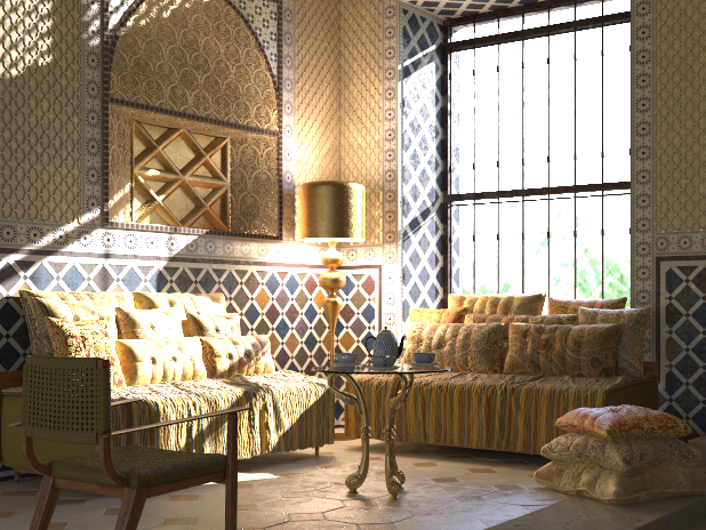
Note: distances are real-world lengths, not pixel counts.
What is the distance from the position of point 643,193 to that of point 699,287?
1.08m

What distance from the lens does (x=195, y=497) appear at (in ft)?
25.2

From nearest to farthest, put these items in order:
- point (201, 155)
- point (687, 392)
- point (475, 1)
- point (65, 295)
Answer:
point (65, 295)
point (687, 392)
point (201, 155)
point (475, 1)

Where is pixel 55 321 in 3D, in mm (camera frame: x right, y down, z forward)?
(-2380, 456, 8188)

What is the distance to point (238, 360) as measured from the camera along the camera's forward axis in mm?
9577

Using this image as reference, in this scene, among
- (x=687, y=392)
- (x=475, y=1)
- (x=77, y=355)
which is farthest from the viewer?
(x=475, y=1)

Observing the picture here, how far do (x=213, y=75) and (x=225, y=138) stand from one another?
0.76 metres

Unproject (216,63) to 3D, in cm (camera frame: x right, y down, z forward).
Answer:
(-140, -207, 1059)

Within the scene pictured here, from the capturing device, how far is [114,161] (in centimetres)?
961

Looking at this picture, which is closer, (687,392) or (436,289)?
(687,392)

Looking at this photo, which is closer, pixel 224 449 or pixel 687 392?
pixel 224 449

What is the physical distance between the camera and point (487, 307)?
34.7 feet

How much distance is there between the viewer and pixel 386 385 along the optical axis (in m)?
10.1

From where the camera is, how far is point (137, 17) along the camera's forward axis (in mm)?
9771

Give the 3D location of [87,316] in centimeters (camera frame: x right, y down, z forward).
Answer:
(-224, 44, 862)

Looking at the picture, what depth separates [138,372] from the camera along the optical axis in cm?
863

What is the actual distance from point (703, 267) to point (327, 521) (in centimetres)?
475

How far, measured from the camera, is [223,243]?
10.6 metres

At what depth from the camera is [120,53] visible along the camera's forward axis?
31.5 ft

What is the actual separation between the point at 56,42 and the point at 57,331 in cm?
263

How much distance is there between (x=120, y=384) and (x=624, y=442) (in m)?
4.11

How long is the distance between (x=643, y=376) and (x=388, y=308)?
11.0ft
